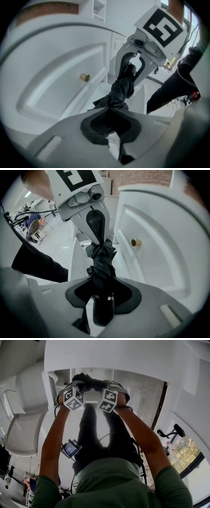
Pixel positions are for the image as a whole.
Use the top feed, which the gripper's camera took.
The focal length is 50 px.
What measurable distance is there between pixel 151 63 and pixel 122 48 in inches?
3.19

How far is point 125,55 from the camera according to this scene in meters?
0.117

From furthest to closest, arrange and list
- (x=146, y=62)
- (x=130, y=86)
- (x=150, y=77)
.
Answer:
(x=150, y=77)
(x=130, y=86)
(x=146, y=62)

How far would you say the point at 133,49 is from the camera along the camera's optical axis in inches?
3.81

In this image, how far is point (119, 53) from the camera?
0.410ft

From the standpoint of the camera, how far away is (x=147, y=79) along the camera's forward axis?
1.017 metres

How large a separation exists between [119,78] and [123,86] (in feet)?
0.115

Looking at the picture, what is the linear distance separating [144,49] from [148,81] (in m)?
1.305

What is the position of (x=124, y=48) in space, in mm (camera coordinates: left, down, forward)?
(-46, -91, 110)

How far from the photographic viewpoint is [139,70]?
4.70 inches

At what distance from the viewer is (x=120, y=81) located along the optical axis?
147mm

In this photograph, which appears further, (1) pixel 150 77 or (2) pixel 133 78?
(1) pixel 150 77

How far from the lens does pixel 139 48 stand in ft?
0.283

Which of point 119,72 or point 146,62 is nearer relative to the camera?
point 146,62

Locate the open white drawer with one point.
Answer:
(141,98)

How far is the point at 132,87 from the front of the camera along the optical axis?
135 mm

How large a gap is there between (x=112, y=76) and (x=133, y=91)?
941 mm

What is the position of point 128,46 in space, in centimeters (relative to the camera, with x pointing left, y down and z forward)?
(-5.4, -9.2, 10.0)
